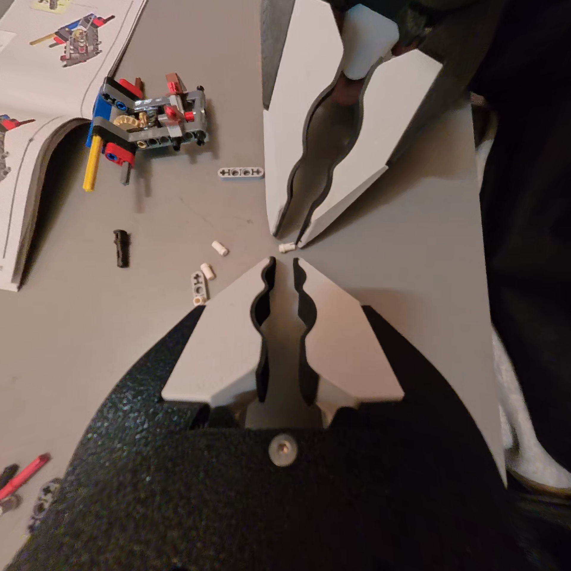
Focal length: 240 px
Operator: how much behind the point at (388, 278) is the point at (162, 41)
I need it in centimeters. Just the number.
Robot: 4.1
Operator: Find the distance between the point at (490, 467) and the camera. I need it in centimeters. Just the number.
Robot: 5.1
Operator: The point at (333, 130) and the point at (51, 296): which one is nearer to the camera?
Robot: point at (51, 296)
Operator: Please tell me the depth of the point at (241, 253) as seen from the camera. I need it in centimeters. Just the number.
Robot: 15.8
Operator: Quick one: depth of the point at (3, 76) in centimeters? Just the number.
Robot: 17.7
Operator: Distance of the point at (490, 467) relative to the point at (333, 130) in centimeters? Just the number.
Robot: 20.2
